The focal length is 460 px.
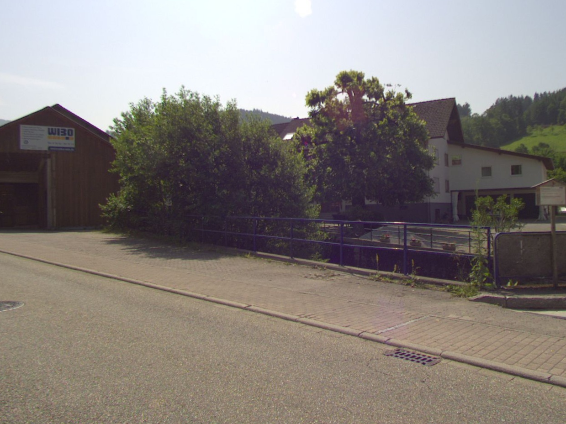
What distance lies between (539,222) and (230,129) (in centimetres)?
3885

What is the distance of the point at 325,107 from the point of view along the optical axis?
107 ft

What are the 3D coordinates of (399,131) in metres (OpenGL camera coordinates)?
(8.53, 5.75, -32.70)

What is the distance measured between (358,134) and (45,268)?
24.3 m

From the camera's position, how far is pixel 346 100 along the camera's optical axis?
36561mm

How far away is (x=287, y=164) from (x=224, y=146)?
2.89 meters

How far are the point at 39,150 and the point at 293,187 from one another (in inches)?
812

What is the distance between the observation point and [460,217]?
54450 mm

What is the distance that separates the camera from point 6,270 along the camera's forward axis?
10.8 meters

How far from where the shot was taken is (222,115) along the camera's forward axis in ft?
60.9

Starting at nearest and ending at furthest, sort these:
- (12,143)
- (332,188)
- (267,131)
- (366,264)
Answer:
(267,131)
(366,264)
(12,143)
(332,188)

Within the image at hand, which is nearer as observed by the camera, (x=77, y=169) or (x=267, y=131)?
(x=267, y=131)

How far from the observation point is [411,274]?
2126 centimetres

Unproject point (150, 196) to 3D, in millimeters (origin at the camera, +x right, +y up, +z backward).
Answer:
(-6332, 718, -22467)

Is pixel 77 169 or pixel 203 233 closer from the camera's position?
pixel 203 233

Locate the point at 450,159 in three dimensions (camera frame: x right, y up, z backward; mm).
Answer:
(18459, 5575, -48958)

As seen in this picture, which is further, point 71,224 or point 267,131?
point 71,224

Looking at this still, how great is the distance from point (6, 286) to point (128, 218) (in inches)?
659

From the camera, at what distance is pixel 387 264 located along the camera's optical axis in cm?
2263

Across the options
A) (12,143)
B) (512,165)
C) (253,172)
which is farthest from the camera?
(512,165)

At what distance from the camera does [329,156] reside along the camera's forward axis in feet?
101

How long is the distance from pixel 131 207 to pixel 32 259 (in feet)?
39.9

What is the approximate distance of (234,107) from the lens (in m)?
17.1
